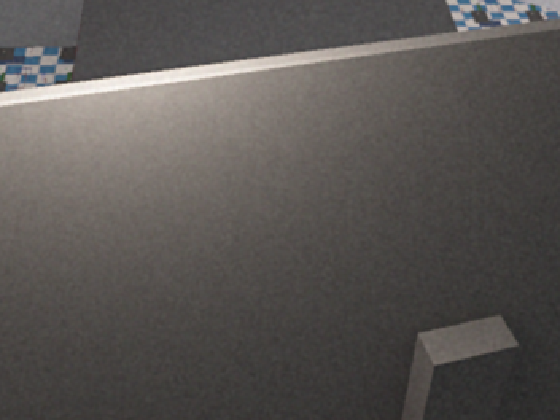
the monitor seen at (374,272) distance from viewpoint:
0.49 m
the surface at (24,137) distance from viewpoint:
0.37 m
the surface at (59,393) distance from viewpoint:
0.48 m
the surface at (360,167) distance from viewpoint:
0.44 m
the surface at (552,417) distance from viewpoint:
0.66 m
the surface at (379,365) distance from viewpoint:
0.55 m
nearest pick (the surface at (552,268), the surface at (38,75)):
the surface at (552,268)
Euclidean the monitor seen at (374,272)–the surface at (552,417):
0.26 m
